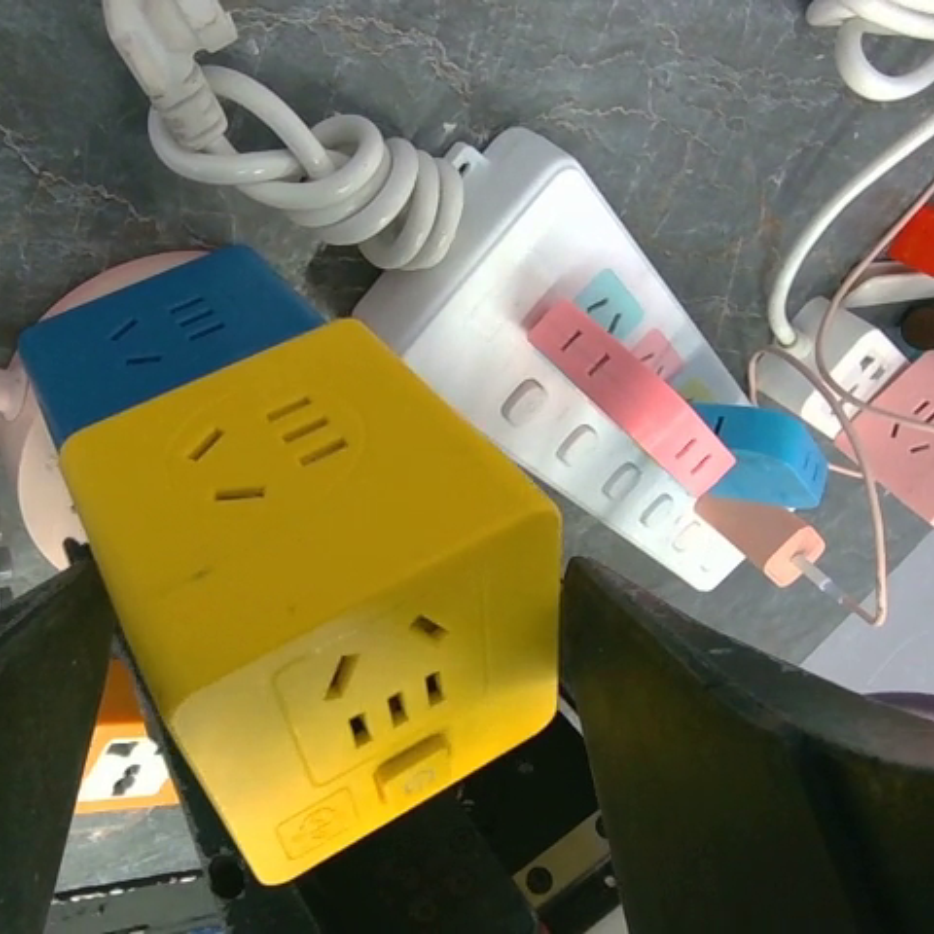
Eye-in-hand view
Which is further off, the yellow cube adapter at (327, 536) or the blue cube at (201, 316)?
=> Measured from the camera, the farther of the yellow cube adapter at (327, 536) and the blue cube at (201, 316) is the blue cube.
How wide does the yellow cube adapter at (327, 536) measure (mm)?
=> The true width of the yellow cube adapter at (327, 536) is 58 mm.
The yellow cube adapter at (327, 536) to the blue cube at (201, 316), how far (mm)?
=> The yellow cube adapter at (327, 536) and the blue cube at (201, 316) sit about 82 mm from each other.
